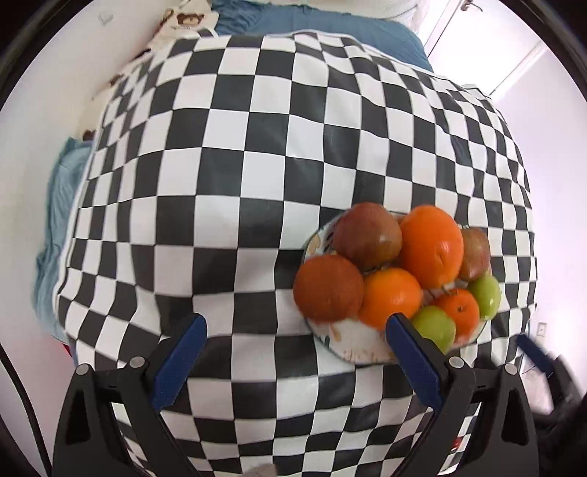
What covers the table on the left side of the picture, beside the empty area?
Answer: A black and white checkered cloth
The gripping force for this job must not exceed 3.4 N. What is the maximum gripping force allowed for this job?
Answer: The maximum gripping force allowed is 3.4 N.
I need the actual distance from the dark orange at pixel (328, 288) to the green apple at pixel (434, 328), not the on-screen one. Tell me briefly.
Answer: Straight line: 10.3cm.
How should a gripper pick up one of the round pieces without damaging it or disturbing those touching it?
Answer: Close gently around its sides and lift it straight up so the neighbouring pieces don't roll.
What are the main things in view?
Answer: Fruit, a plate, a checkered cloth, gripper fingers
